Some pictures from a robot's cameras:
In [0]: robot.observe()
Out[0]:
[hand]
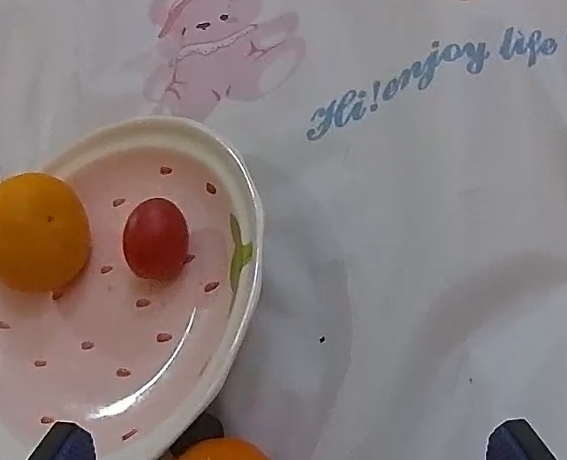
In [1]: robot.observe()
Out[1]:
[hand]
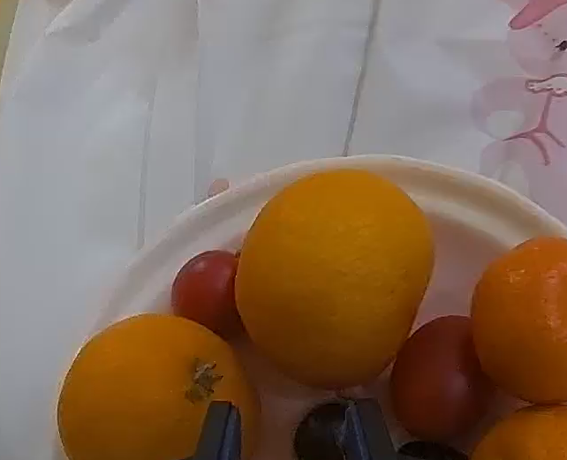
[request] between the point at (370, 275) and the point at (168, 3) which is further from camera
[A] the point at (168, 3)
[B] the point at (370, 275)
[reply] [A] the point at (168, 3)
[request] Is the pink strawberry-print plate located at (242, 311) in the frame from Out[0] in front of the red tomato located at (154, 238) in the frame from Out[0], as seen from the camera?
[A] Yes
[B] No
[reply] [A] Yes
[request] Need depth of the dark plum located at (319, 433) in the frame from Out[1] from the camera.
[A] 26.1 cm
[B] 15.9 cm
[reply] [B] 15.9 cm
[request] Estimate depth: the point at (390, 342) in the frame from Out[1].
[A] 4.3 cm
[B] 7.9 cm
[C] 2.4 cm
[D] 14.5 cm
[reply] [D] 14.5 cm
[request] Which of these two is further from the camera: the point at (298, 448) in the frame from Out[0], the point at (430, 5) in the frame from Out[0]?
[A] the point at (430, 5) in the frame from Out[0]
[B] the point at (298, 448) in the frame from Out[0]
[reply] [A] the point at (430, 5) in the frame from Out[0]
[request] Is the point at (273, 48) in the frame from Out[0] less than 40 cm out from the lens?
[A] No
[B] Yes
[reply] [B] Yes
